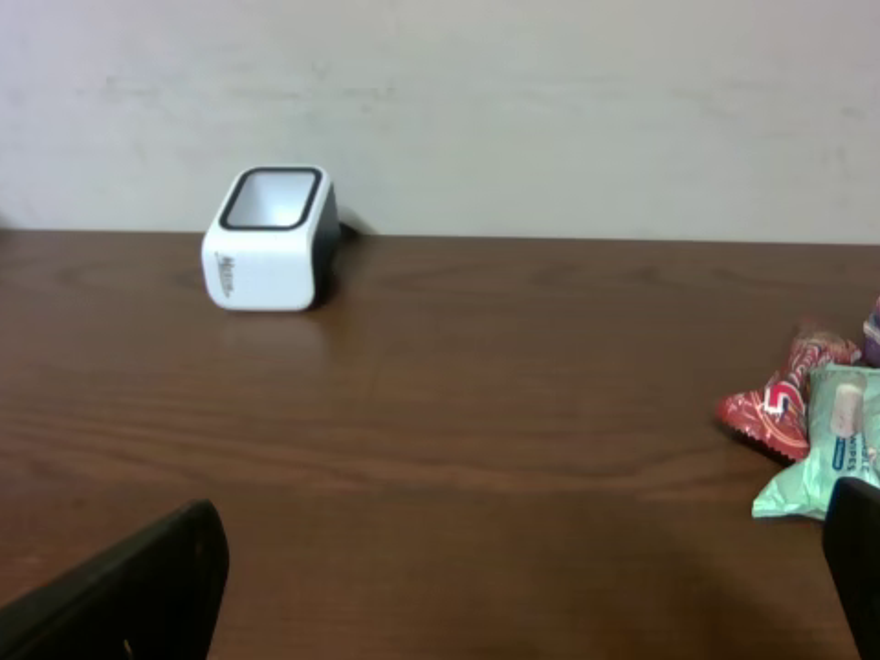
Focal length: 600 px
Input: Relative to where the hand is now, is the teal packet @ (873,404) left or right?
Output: Right
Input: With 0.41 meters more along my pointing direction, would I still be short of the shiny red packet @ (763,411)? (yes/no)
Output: No
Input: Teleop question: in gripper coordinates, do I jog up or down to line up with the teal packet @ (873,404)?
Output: Down
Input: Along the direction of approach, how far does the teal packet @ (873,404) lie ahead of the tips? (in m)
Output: 0.204 meters
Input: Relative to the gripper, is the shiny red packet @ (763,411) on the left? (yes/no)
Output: No
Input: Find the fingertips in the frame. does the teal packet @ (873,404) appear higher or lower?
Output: Higher
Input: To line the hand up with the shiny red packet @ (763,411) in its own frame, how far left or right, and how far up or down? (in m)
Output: 0.136 meters to the right; 0.104 meters down
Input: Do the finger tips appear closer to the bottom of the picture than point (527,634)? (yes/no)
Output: No
